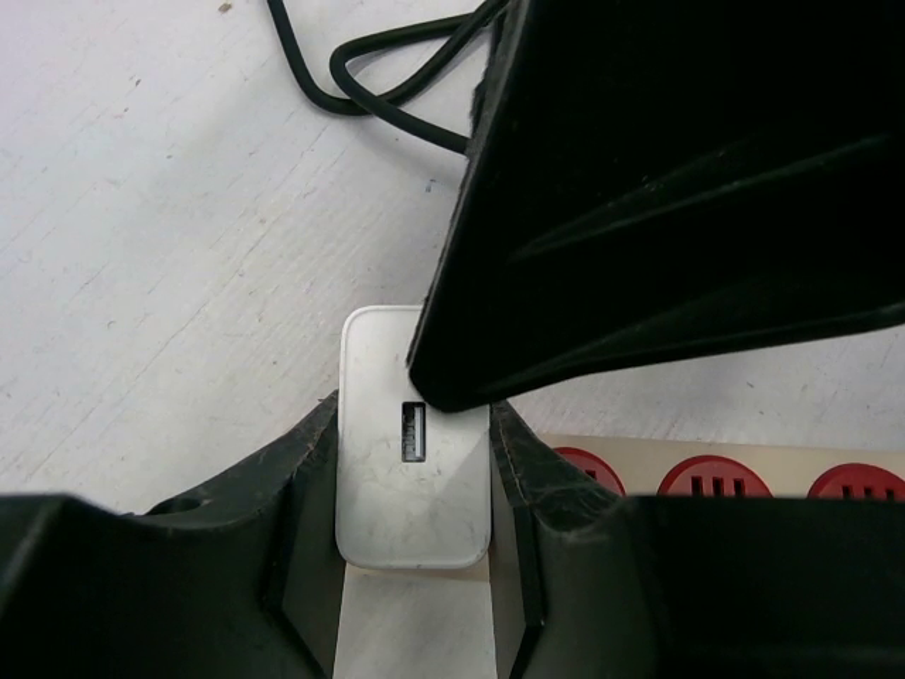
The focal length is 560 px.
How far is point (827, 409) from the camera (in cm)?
20.3
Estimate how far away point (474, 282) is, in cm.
8.7
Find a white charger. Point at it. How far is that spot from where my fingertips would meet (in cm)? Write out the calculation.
Where the fingertips would meet: at (421, 407), depth ≈ 14.9 cm
White charger: at (413, 473), depth ≈ 11.3 cm
Ahead = object depth − fingertip depth = 11.3 − 14.9 = -3.6 cm
Right of the fingertips ≈ 0.0 cm
Down from the fingertips ≈ 0.9 cm
Total distance = √(ahead² + right² + down²) = √((-3.6)² + 0.0² + 0.9²) = 3.7 cm
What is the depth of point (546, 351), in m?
0.093
